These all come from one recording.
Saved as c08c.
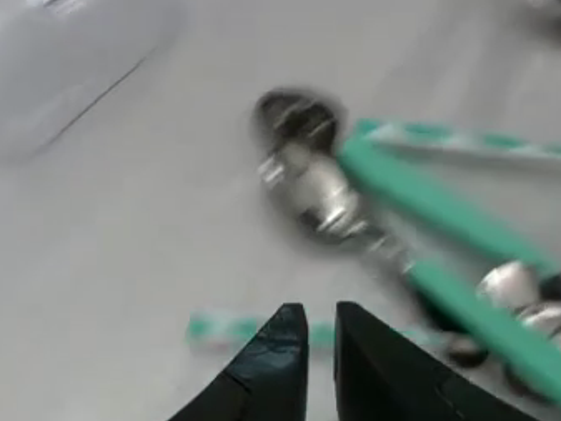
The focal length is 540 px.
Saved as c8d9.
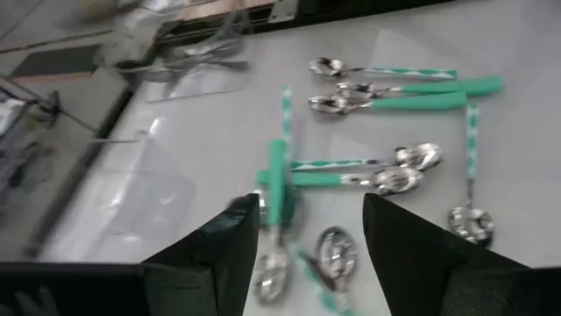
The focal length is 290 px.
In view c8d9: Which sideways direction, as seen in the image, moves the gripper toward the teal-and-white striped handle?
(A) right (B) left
A
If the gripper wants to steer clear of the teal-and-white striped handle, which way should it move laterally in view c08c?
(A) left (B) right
A
